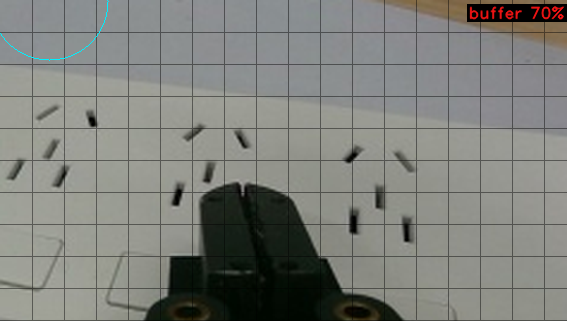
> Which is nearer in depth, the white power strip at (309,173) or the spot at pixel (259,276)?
Going with the spot at pixel (259,276).
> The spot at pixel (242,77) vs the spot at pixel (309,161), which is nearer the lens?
The spot at pixel (309,161) is closer to the camera.
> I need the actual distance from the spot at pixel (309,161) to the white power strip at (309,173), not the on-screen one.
Looks like 0.004 metres.
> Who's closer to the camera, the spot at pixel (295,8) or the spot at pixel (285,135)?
The spot at pixel (285,135) is nearer.
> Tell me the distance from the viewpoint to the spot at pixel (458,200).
Roughly 0.137 metres.
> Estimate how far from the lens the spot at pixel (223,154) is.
Its depth is about 0.139 metres.
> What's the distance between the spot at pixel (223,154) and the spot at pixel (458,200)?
It comes to 0.060 metres.
